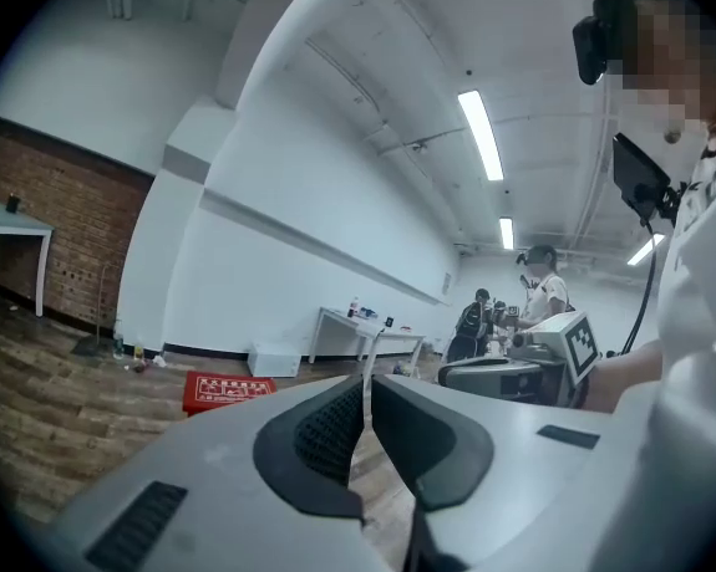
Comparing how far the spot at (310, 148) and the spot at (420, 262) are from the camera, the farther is the spot at (420, 262).
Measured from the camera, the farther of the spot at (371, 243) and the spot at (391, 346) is the spot at (391, 346).
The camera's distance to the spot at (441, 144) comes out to 2.07 m.
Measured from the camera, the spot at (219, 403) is 0.49 m away.
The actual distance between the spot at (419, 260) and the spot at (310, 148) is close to 2.61 m.
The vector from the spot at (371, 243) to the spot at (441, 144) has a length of 1.71 m.
